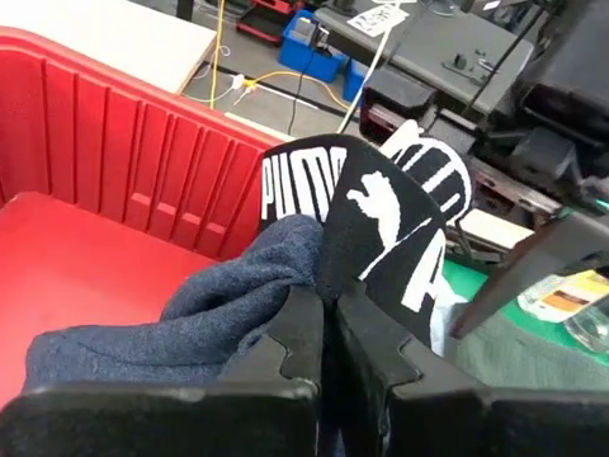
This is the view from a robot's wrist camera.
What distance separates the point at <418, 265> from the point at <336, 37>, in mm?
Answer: Going straight from the point at <418, 265> to the point at <336, 37> covers 908 millimeters.
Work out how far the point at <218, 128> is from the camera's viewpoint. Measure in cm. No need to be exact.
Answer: The camera sees the point at <218, 128> at a depth of 40 centimeters.
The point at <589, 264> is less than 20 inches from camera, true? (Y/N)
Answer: Y.
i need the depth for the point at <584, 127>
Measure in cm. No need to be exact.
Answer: The depth of the point at <584, 127> is 18 centimeters.
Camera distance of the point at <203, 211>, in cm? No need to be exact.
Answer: The camera is separated from the point at <203, 211> by 48 centimeters.
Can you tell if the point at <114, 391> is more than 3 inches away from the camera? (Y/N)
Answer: N.
